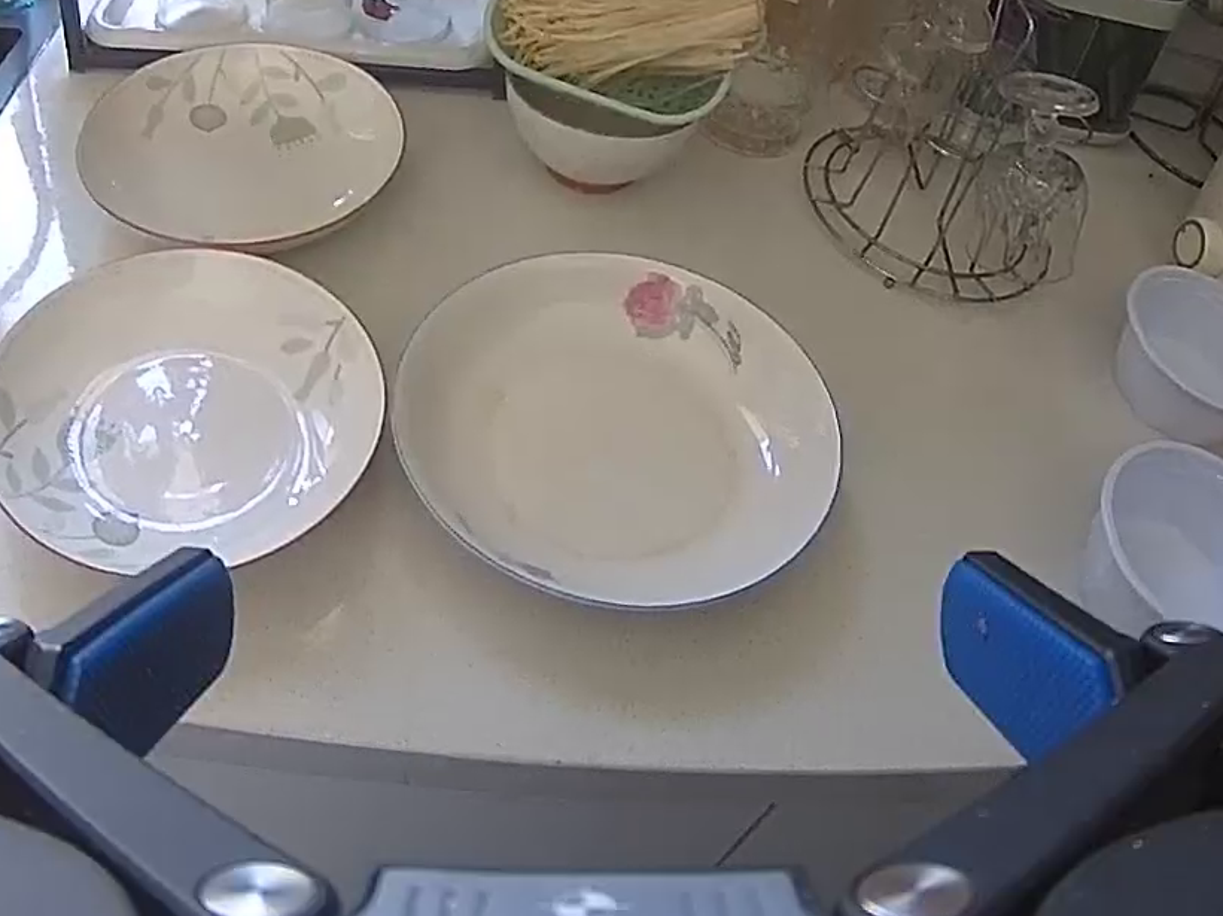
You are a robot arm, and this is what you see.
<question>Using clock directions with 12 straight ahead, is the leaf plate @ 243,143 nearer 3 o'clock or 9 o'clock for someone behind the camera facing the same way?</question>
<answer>9 o'clock</answer>
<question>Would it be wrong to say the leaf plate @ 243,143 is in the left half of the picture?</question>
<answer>no</answer>
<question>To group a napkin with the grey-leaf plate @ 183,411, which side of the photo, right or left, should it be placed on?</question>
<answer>left</answer>
